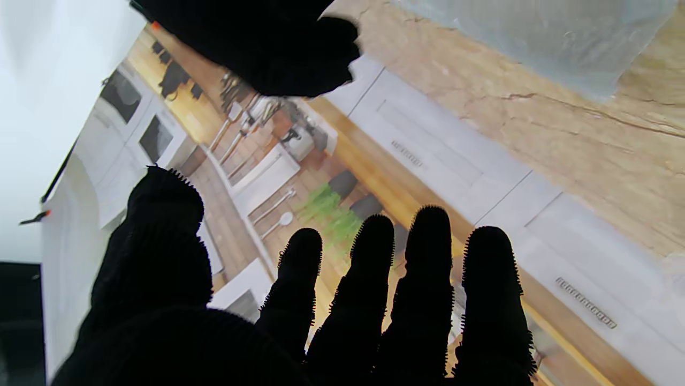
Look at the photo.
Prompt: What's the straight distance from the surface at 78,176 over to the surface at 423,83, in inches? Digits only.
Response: 48.6

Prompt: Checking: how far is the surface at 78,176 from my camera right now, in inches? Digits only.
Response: 42.0

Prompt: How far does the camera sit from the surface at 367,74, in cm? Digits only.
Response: 64.1

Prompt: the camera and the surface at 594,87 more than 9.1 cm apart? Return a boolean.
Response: true

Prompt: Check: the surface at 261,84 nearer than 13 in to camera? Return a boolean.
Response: true

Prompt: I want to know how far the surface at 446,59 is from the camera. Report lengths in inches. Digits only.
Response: 14.8

